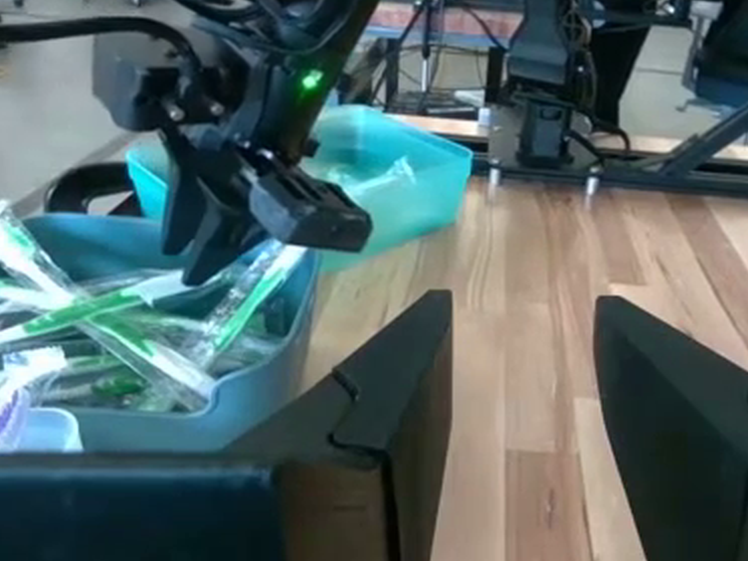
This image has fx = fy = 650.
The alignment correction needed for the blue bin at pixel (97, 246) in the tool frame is 10.0 in left and 4.2 in down.
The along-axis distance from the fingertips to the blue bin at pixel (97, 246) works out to 11.7 in.
